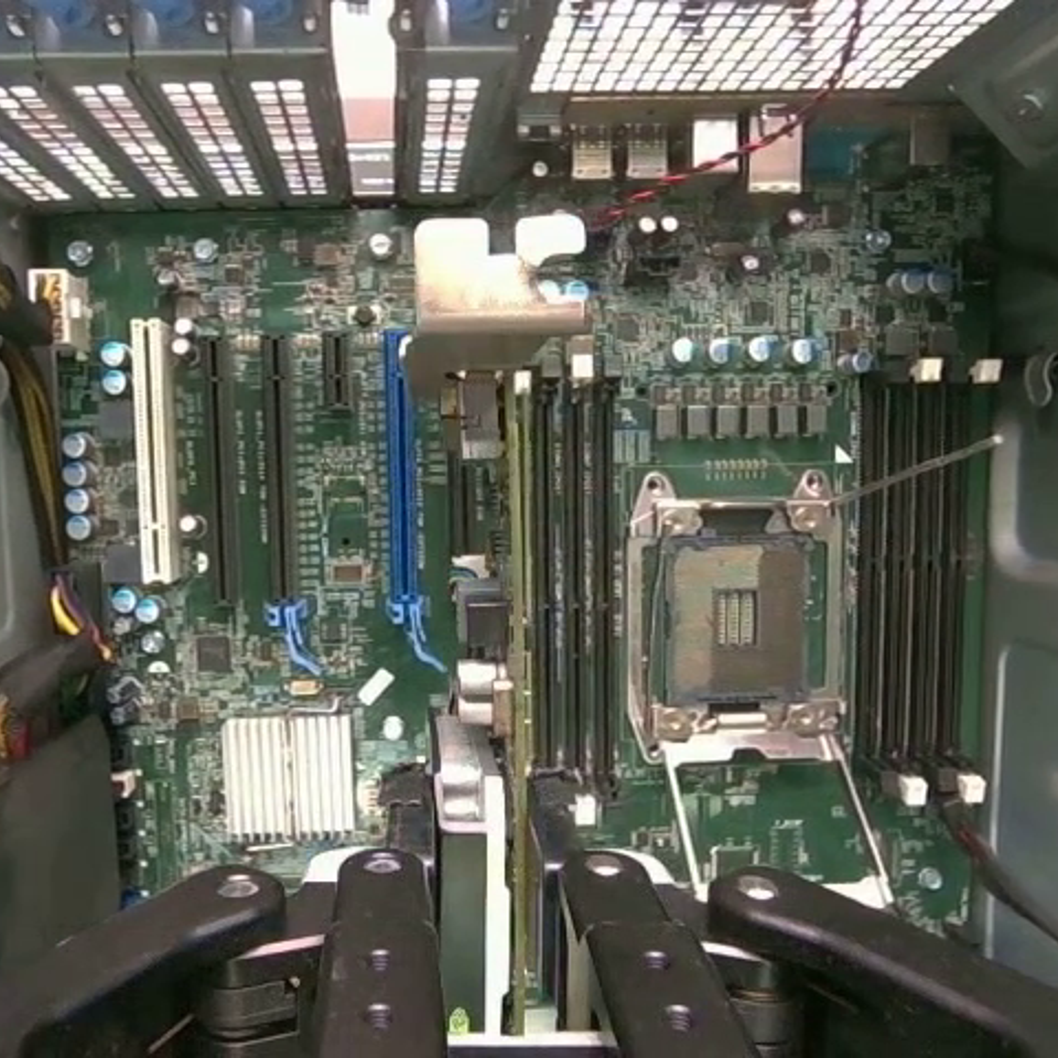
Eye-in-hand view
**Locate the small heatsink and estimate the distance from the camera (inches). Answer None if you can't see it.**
(289, 772), 11.7 inches

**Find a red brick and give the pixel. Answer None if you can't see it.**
None

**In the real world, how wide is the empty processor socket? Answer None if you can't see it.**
1.9 inches

